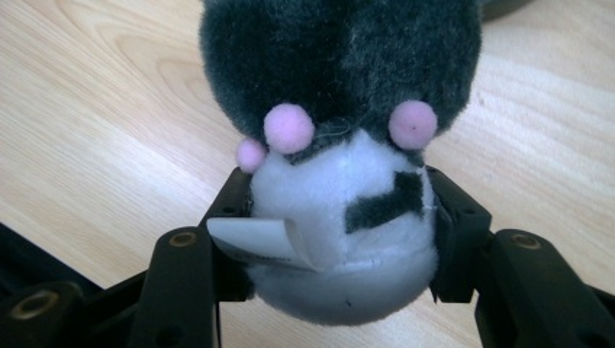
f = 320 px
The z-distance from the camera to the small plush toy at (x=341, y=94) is 2.4 inches.
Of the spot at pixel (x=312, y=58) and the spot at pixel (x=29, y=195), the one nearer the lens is the spot at pixel (x=312, y=58).
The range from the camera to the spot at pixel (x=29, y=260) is 8.0 inches.
